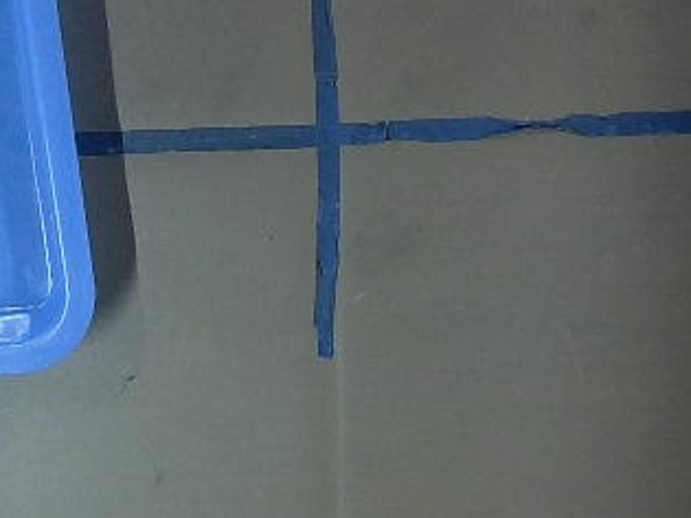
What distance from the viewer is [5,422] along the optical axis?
463 mm

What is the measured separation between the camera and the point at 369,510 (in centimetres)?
48.3

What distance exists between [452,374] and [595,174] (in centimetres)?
10.8

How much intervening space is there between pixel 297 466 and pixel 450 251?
0.123 meters

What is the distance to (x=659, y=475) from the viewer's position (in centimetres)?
48.9

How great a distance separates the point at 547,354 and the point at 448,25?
0.504 feet

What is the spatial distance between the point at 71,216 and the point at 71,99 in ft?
0.185

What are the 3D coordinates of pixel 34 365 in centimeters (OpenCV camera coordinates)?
(-13.4, 4.6, 42.8)

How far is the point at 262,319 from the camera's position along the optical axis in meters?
0.464

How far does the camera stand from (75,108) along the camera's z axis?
1.449ft

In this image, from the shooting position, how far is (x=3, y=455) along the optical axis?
46.5cm

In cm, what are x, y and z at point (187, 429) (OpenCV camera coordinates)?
(-7.4, 8.0, 47.0)

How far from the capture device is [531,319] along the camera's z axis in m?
0.472

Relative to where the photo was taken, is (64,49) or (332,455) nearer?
(64,49)

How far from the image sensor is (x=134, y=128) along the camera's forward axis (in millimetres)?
445

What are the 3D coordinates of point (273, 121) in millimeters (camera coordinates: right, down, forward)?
(-32, -60, 449)

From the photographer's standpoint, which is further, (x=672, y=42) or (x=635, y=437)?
(x=635, y=437)

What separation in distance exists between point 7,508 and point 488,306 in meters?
0.246

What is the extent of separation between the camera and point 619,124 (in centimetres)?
46.0

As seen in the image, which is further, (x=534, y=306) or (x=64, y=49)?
(x=534, y=306)

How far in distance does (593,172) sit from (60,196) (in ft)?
0.756
